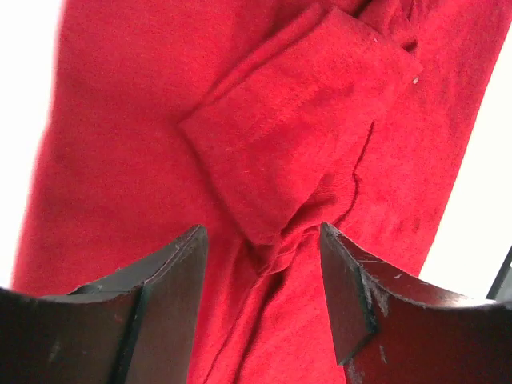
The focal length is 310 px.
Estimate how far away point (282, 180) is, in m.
0.165
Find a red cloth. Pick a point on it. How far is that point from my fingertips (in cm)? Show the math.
Where the fingertips would meet: pixel (262, 232), depth ≈ 14.9 cm
Red cloth: pixel (260, 120), depth ≈ 15.7 cm
Forward = object depth - fingertip depth = 15.7 - 14.9 = 0.8 cm
Right of the fingertips ≈ -0.1 cm
Down from the fingertips ≈ -5.5 cm
Straight-line distance = sqrt(forward^2 + right^2 + down^2) = sqrt(0.8^2 + (-0.1)^2 + (-5.5)^2) = 5.6 cm
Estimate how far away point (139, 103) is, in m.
0.144
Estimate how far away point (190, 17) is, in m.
0.141
